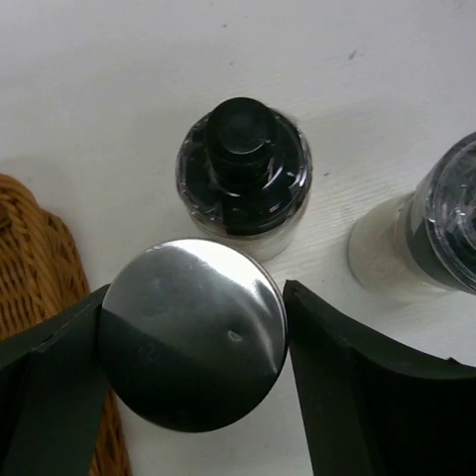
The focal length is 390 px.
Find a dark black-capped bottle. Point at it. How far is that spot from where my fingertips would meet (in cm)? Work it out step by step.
Where the fingertips would meet: pixel (201, 292), depth ≈ 14.9 cm
Dark black-capped bottle: pixel (245, 163), depth ≈ 13.1 cm
Ahead = object depth - fingertip depth = 13.1 - 14.9 = -1.8 cm
Right of the fingertips ≈ 1.5 cm
Down from the fingertips ≈ -4.5 cm
Straight-line distance = √(ahead² + right² + down²) = √((-1.8)² + 1.5² + (-4.5)²) = 5.1 cm
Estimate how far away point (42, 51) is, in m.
0.308
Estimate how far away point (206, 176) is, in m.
0.153
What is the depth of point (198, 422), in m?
0.105
